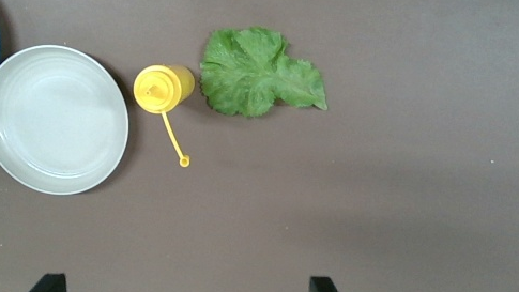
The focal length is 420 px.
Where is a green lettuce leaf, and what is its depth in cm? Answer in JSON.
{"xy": [248, 72], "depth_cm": 52.0}
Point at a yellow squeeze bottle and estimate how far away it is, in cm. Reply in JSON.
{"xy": [163, 86], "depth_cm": 39.0}
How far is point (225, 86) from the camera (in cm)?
52.6
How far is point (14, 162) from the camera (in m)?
0.561
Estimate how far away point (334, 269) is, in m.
0.575
